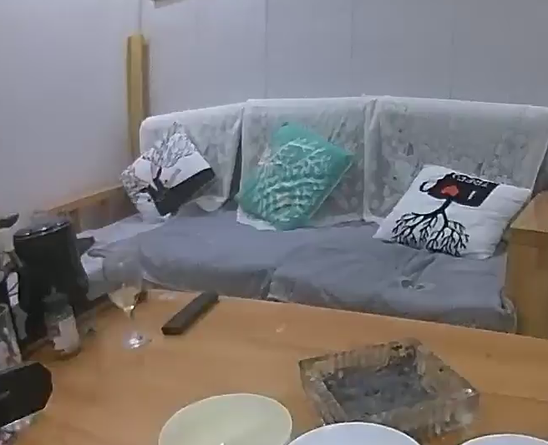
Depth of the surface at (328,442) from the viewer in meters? 0.399
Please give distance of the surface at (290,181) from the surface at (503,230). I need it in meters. 0.782
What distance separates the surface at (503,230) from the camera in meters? 1.458
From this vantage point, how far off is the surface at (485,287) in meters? 1.167
